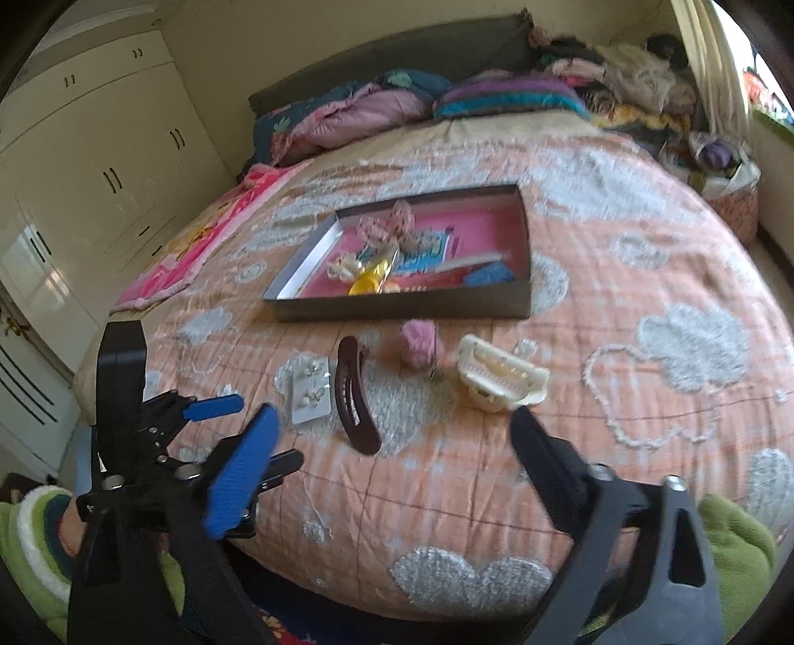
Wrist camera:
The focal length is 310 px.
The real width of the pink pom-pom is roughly 1.4 inches.
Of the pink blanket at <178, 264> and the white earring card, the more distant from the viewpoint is the pink blanket.
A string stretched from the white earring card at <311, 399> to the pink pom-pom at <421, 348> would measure 4.2 inches.
